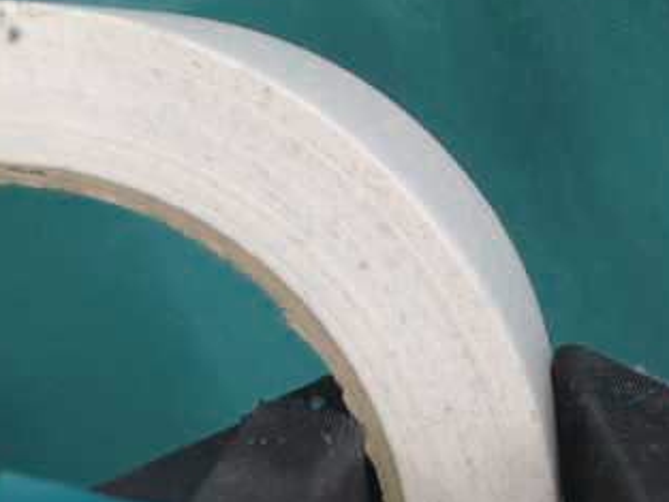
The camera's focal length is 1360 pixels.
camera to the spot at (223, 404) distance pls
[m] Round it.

Around 0.31 m.

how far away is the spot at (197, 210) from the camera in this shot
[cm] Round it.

Around 12 cm.

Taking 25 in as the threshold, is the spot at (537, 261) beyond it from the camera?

No.

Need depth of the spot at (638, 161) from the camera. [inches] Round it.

Around 11 in.

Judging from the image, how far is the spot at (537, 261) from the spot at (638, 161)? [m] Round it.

Around 0.03 m.

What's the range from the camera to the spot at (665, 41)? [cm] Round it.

Around 29 cm.

